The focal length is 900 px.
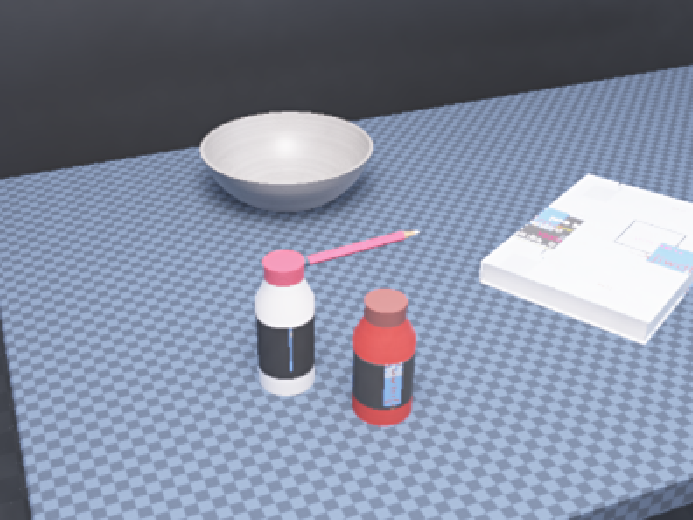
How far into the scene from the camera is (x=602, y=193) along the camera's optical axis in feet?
3.071

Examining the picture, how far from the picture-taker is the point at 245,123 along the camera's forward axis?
100.8cm

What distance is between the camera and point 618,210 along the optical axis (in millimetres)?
904

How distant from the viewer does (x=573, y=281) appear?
794 mm

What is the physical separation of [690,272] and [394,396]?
0.322 metres

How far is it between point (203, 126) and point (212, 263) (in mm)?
502

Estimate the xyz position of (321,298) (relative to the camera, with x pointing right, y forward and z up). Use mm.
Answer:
(-23, 805, -34)

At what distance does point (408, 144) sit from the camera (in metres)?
1.091

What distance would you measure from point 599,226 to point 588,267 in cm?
7.8

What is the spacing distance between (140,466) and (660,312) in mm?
442

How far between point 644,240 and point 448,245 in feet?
0.591

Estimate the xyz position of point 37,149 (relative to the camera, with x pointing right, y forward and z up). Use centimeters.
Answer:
(-42.8, 122.2, 15.3)

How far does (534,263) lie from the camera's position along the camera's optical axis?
818mm

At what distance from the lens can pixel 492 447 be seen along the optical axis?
648 mm

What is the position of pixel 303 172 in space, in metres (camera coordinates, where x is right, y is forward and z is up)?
(-0.048, 1.010, 0.098)

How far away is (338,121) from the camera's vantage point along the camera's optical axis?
100.5 centimetres

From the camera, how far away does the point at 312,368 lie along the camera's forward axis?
69.4cm
